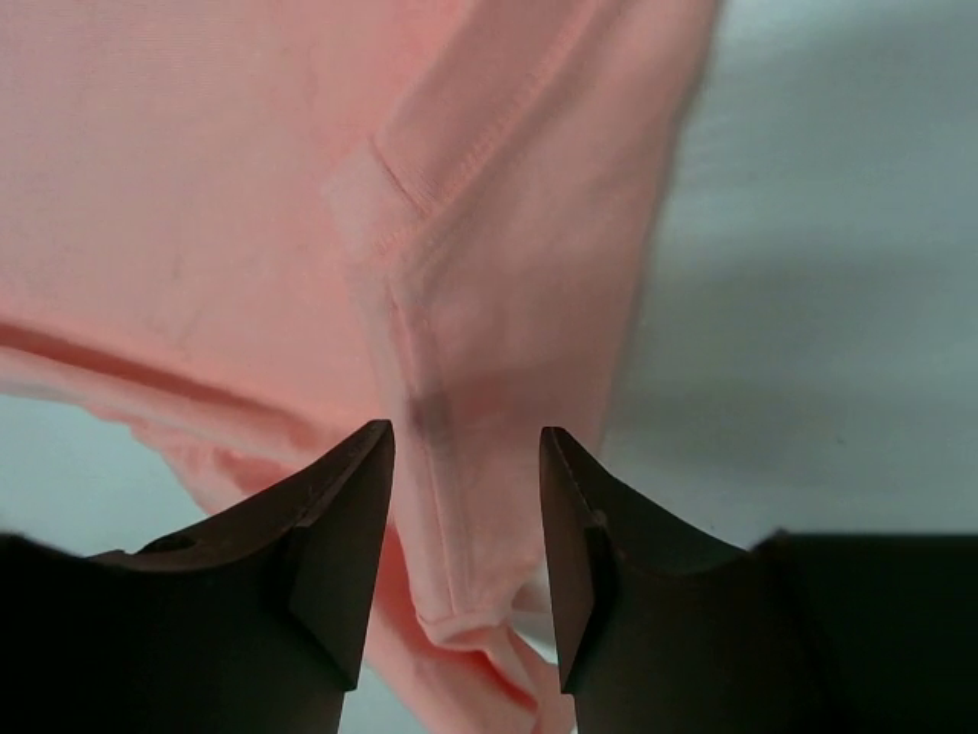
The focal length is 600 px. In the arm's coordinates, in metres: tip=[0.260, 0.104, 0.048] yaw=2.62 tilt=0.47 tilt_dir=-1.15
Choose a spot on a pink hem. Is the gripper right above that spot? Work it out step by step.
Pink hem: pixel (474, 398)
Going straight down, the gripper lands at: (505, 382)
Offset right in the picture ≈ -0.008 m
Offset up in the picture ≈ -0.006 m
Picture right, in the arm's axes = (cos(yaw), sin(yaw)) = (cos(2.62), sin(2.62)) = (-0.867, 0.498)
Picture up, in the arm's axes = (-sin(yaw), cos(yaw)) = (-0.498, -0.867)
Move = offset right * picture right + offset up * picture up = -0.008 * (-0.867, 0.498) + (-0.006) * (-0.498, -0.867) = (0.010, 0.001) m
Target = tip + move = (0.260, 0.104) + (0.010, 0.001) = (0.270, 0.105) m
Distance to move = sqrt(0.010^2 + 0.001^2) = 0.010 m
Lined up (within 0.02 m)? 0.010 < 0.02, so yes
